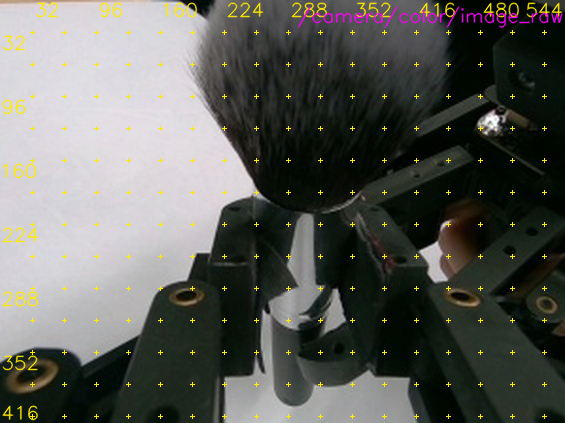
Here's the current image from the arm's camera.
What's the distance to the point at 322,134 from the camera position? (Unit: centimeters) 6.9 cm
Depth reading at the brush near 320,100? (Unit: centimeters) 6.7 cm
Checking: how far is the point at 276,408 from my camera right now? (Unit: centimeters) 20.1 cm
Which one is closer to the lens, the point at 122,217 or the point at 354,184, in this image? The point at 354,184
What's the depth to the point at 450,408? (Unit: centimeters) 6.5 cm
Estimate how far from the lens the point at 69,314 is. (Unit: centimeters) 18.9 cm
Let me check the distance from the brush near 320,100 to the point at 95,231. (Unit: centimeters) 20.1 cm
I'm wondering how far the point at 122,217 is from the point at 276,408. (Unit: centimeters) 14.0 cm
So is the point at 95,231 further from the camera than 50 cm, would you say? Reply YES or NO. NO
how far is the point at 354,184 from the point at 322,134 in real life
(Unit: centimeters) 1.3 cm
